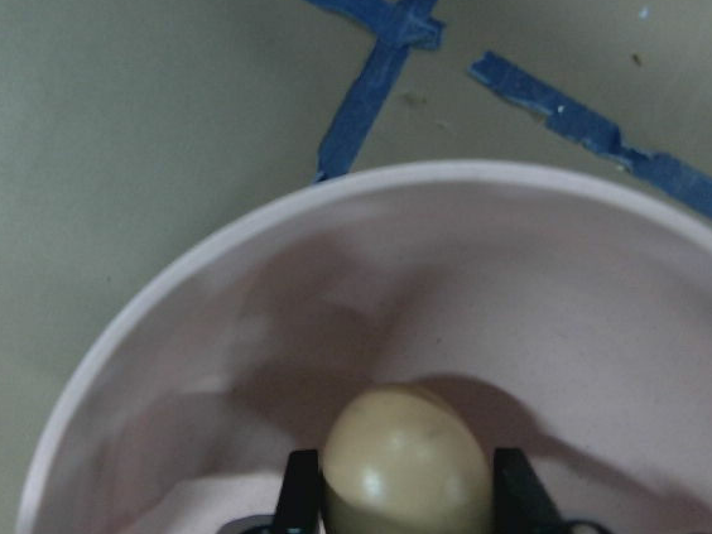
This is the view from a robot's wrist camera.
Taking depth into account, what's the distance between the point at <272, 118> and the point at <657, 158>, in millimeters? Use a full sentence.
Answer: The distance of the point at <272, 118> from the point at <657, 158> is about 106mm.
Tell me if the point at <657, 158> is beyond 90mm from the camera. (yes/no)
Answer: yes
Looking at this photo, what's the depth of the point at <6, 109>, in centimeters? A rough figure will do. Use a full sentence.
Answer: The range from the camera to the point at <6, 109> is 16cm.
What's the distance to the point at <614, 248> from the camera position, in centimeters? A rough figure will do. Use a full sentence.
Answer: The point at <614, 248> lies at roughly 15cm from the camera.
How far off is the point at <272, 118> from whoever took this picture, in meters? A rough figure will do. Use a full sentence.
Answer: Measured from the camera, the point at <272, 118> is 0.16m away.
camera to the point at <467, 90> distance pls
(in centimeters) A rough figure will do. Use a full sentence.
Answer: The camera is separated from the point at <467, 90> by 16cm.
